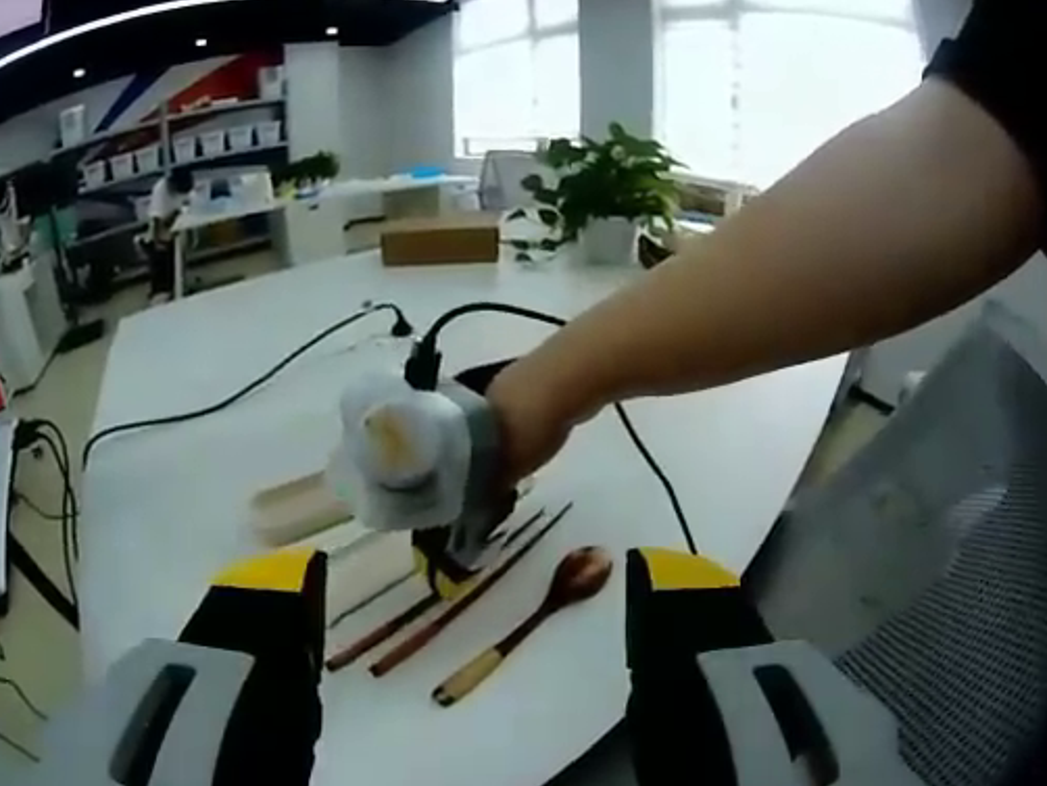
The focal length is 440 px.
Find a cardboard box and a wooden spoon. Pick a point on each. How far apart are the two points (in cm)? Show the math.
Cardboard box: pixel (453, 236), depth ≈ 104.3 cm
Wooden spoon: pixel (582, 570), depth ≈ 29.5 cm
Difference across the image ≈ 46.9 cm
Depth difference = 104.3 - 29.5 = 74.8 cm
Total distance = √(difference across the image² + depth difference²) = √(46.9² + 74.8²) = 88.3 cm
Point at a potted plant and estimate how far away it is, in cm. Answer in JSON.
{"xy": [616, 188], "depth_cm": 100.4}
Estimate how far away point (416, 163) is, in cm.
480.3
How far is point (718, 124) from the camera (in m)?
2.043
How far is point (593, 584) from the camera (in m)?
0.289
